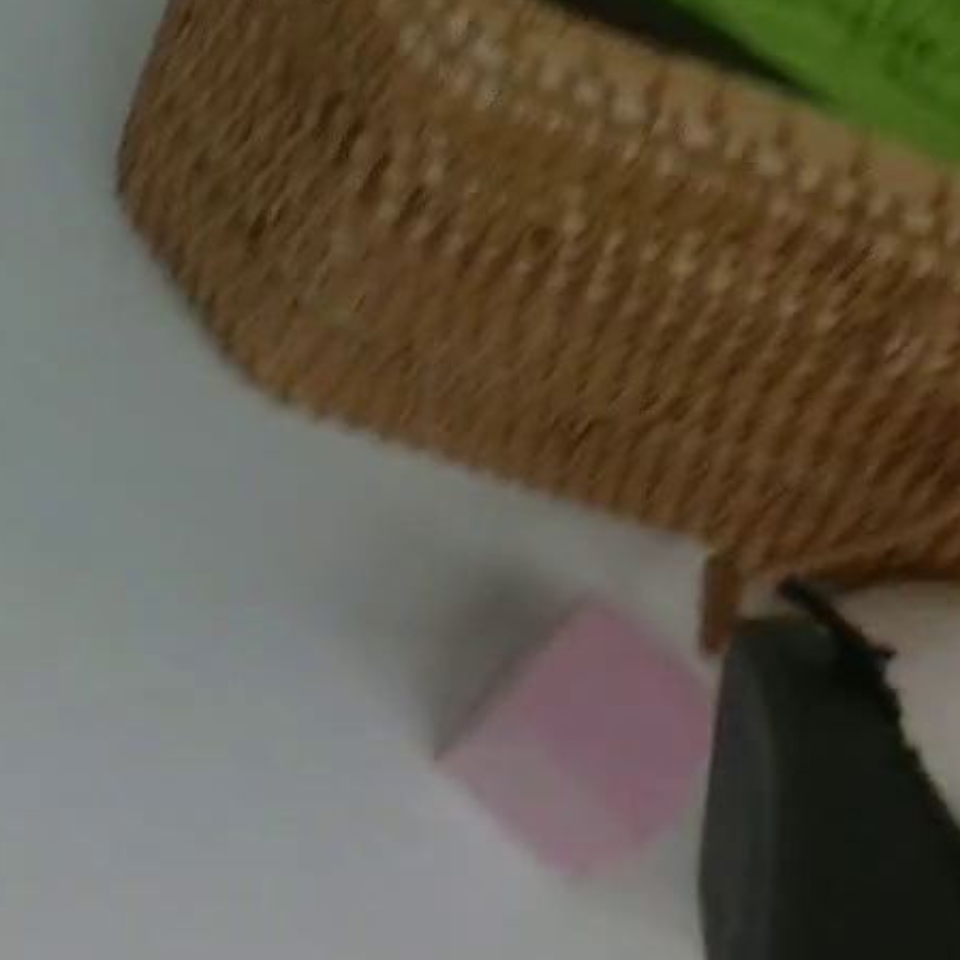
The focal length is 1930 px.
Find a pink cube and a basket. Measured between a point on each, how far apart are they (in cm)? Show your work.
Pink cube: at (580, 753), depth ≈ 35.0 cm
Basket: at (544, 251), depth ≈ 34.3 cm
Offset in the image plane ≈ 9.1 cm
Depth offset = 35.0 − 34.3 = 0.7 cm
Straight-line distance = √(offset in the image plane² + depth offset²) = √(9.1² + 0.7²) = 9.1 cm
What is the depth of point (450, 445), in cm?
40.2
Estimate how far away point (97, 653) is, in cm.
36.4
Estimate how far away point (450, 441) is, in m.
0.400
